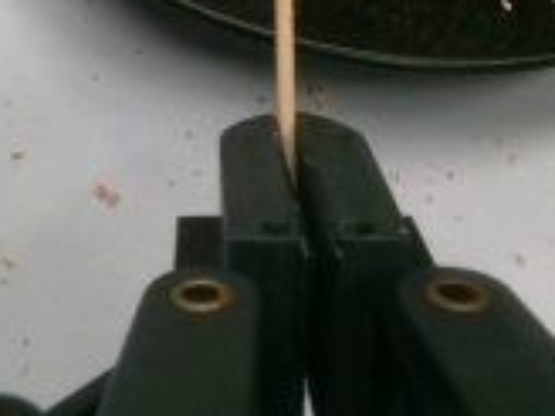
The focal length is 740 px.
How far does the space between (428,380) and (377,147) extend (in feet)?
0.365

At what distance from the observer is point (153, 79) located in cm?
17.4

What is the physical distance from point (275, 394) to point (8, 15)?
13.6 centimetres

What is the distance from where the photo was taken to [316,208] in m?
0.086

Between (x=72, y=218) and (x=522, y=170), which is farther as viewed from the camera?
(x=522, y=170)

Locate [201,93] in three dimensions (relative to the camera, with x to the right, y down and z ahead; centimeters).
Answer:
(-1.9, -2.8, 17.4)

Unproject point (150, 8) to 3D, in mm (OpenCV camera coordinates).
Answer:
(-33, -52, 187)

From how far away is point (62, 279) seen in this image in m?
0.143

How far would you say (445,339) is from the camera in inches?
2.65

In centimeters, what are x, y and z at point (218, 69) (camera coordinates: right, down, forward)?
(-1.5, -3.4, 17.9)

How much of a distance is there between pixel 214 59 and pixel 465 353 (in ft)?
0.424

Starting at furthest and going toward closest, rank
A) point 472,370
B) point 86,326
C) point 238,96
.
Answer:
point 238,96 > point 86,326 > point 472,370

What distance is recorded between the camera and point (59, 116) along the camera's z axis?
0.164 meters

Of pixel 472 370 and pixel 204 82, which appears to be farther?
pixel 204 82

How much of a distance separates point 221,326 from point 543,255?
115mm

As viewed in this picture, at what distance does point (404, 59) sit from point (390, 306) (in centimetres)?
9.4

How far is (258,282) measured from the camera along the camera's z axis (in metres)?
0.080

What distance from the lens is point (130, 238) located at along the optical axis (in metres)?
0.151

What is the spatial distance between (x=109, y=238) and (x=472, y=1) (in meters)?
0.109

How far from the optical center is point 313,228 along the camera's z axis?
3.44 inches

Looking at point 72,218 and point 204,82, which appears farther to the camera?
point 204,82

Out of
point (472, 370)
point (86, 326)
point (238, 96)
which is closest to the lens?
point (472, 370)

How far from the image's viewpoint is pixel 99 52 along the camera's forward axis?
17.6cm
